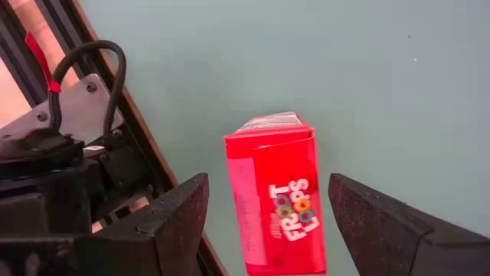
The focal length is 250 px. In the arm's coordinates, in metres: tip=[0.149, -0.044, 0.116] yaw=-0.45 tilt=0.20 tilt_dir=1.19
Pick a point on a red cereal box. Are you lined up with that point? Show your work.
Red cereal box: pixel (271, 152)
Where the gripper would land: (269, 181)
Gap right in the image ~ 0.000 m
Gap up in the image ~ 0.013 m
Image right, in the arm's axes = (cos(yaw), sin(yaw)) = (cos(-0.45), sin(-0.45)) = (0.900, -0.435)
Image up, in the arm's axes = (-sin(yaw), cos(yaw)) = (0.435, 0.900)
Move = gap right * image right + gap up * image up = 0.000 * (0.900, -0.435) + 0.013 * (0.435, 0.900) = (0.006, 0.012) m
New position = tip + move = (0.149, -0.044) + (0.006, 0.012) = (0.155, -0.032) m
Distance to move = sqrt(0.006**2 + 0.012**2) = 0.013 m
Lined up (within 0.02 m)? 0.013 < 0.02, so yes
